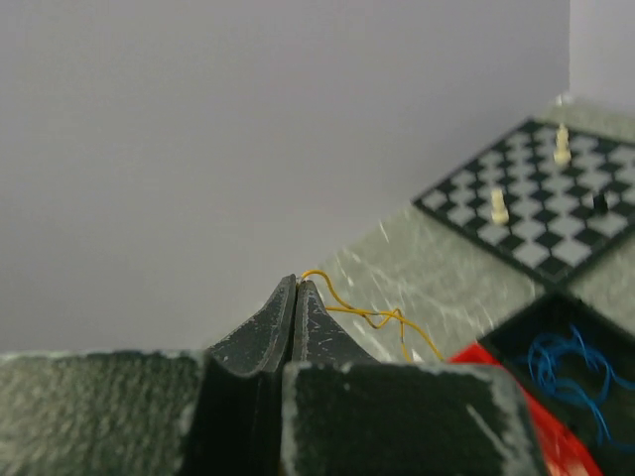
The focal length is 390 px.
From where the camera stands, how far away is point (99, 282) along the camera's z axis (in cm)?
61.5

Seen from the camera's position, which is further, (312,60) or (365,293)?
(365,293)

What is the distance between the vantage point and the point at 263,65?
56.1 centimetres

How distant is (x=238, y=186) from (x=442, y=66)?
1.358 ft

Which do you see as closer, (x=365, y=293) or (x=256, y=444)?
(x=256, y=444)

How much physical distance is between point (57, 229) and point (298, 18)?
1.509 ft

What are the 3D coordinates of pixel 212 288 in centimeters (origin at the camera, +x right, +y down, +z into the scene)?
(-18.7, 8.6, 70.4)

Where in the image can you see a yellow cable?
(347, 310)

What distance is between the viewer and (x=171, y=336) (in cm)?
71.6

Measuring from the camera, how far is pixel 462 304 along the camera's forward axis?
576 mm

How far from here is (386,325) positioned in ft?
1.979

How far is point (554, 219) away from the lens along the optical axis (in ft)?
1.944

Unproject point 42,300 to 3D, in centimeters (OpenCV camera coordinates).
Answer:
(-42.3, 9.3, 59.3)

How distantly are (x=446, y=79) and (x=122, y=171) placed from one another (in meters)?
0.565

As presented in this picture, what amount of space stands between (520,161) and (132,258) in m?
0.701

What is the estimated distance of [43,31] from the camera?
0.447 m

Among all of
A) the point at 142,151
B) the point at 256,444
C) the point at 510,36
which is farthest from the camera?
the point at 510,36

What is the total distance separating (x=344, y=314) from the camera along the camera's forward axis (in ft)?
2.141
